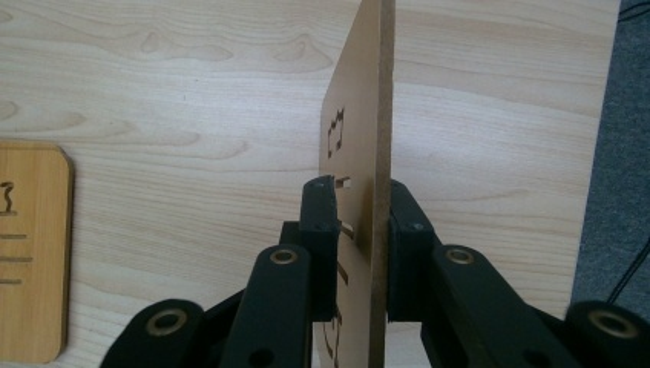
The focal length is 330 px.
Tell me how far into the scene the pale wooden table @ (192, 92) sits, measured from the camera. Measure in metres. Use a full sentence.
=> Along the camera's viewing axis, the pale wooden table @ (192, 92) is 0.222 meters out.
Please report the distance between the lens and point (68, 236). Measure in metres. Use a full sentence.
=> The camera sees point (68, 236) at a depth of 0.220 meters.
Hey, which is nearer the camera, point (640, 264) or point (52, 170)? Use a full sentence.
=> From the camera's viewpoint, the closer of point (640, 264) and point (52, 170) is point (52, 170).
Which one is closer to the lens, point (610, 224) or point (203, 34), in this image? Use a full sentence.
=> For point (610, 224) versus point (203, 34), closer to the camera is point (203, 34).
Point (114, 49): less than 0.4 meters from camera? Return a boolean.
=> True
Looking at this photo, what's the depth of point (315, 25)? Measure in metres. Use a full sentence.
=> The scene depth at point (315, 25) is 0.217 meters.
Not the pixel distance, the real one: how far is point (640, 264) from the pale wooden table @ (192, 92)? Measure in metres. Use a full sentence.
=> In the real scene, point (640, 264) and the pale wooden table @ (192, 92) are separated by 1.100 meters, point to point.
